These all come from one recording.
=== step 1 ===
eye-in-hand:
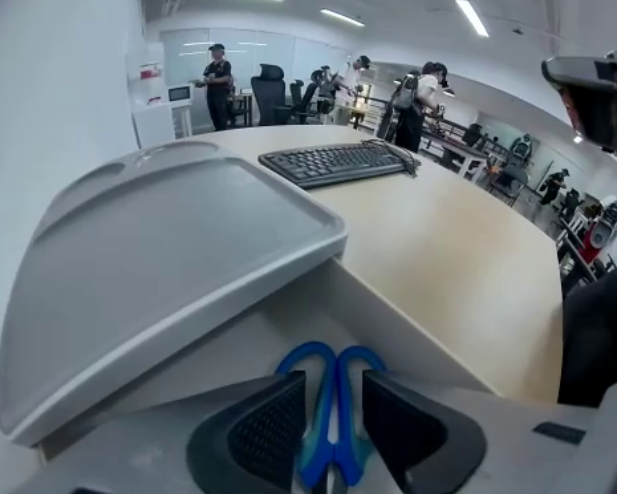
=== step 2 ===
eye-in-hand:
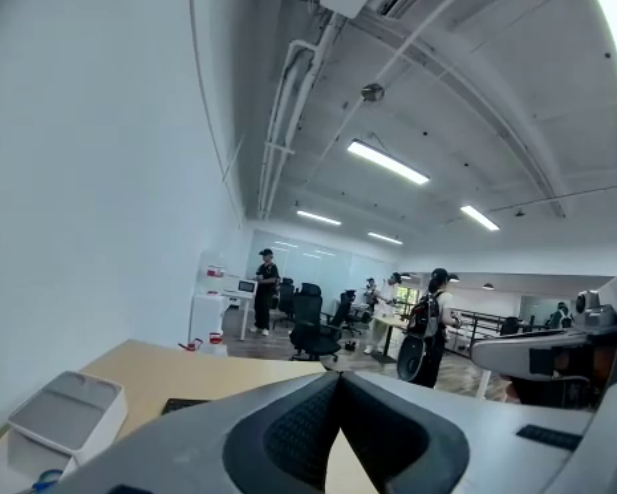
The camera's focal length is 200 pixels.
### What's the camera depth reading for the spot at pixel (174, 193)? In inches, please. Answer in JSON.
{"value_in": 43.2}

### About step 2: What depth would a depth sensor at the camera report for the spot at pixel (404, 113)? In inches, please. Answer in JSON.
{"value_in": 90.5}

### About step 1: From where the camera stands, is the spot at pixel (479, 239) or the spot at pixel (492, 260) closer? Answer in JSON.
{"value": "spot at pixel (492, 260)"}

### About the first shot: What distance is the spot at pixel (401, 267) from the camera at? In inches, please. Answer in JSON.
{"value_in": 7.9}

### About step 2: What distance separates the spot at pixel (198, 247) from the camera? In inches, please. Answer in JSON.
{"value_in": 71.0}

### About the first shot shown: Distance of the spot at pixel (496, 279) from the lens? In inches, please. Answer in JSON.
{"value_in": 7.8}

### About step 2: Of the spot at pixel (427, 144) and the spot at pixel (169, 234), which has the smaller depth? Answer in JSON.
{"value": "spot at pixel (169, 234)"}

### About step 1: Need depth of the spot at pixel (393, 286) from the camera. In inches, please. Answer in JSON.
{"value_in": 7.1}

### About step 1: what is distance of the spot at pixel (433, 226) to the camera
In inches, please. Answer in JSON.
{"value_in": 10.8}

